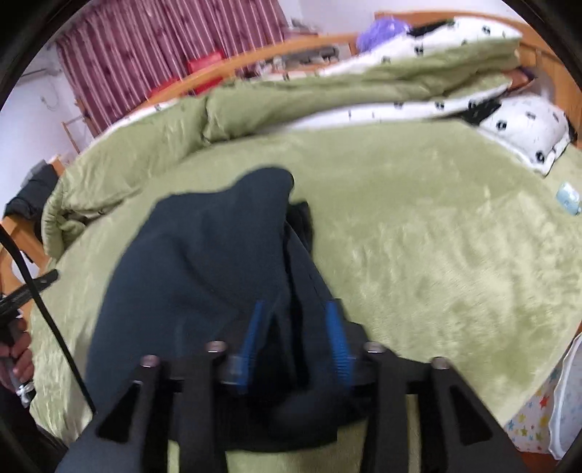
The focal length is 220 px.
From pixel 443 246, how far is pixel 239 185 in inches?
9.41

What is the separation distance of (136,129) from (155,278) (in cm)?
79.3

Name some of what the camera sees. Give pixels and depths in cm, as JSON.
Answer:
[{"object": "dark garment", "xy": [204, 262], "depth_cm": 19.3}]

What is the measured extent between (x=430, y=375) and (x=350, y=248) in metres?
0.174

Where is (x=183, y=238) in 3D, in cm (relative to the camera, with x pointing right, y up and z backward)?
(-12.1, 1.0, -21.9)

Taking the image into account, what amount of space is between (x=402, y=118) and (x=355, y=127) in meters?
0.121

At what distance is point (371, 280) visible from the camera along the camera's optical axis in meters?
0.198

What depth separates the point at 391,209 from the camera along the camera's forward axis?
0.247m

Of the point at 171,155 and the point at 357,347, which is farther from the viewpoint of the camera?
the point at 171,155

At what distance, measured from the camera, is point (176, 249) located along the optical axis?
0.205m

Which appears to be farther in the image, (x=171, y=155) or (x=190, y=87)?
(x=190, y=87)

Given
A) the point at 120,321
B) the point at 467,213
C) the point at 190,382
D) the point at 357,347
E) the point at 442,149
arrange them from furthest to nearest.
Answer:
the point at 442,149 → the point at 467,213 → the point at 120,321 → the point at 357,347 → the point at 190,382

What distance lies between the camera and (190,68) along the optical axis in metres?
1.414

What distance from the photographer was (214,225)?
223mm

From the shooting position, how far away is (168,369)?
0.065m

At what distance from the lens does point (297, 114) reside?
0.464 m

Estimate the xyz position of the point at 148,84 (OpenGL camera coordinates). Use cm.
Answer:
(-147.4, 163.8, -142.8)

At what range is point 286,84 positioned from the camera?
507 mm
